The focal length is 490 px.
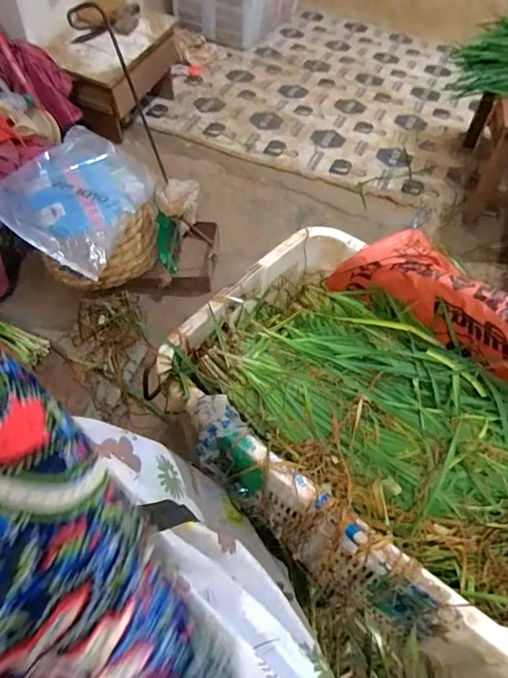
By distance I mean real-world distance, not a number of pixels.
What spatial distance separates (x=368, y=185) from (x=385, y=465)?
1167 millimetres

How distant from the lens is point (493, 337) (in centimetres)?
84.4

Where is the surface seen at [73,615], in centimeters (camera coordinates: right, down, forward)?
(-5.5, 8.5, 15.0)

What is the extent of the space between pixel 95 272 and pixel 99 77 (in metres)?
0.820

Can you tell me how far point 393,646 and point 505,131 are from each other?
1243 mm

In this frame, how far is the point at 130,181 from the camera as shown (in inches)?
48.55

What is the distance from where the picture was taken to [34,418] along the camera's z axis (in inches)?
5.90

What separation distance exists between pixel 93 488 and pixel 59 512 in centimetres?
1.7

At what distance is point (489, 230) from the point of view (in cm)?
153.1

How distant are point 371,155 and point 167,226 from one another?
88.8 centimetres

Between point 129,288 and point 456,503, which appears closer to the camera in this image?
point 456,503

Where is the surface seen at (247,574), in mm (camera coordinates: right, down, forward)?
(-9, 279, 587)

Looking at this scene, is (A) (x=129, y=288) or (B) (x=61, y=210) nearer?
(B) (x=61, y=210)

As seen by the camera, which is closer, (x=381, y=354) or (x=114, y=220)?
(x=381, y=354)

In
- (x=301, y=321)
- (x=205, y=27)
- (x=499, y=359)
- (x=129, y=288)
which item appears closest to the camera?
(x=499, y=359)

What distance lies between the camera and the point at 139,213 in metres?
1.208

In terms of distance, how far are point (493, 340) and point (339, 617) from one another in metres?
0.539

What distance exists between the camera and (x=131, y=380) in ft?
3.659

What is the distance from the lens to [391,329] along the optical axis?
918 millimetres

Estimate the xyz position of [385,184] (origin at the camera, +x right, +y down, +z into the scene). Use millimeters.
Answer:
(436, -518, 1629)

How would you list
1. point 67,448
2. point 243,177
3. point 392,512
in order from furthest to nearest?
point 243,177, point 392,512, point 67,448

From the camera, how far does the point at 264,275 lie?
898 millimetres

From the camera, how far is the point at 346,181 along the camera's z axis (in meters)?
1.657
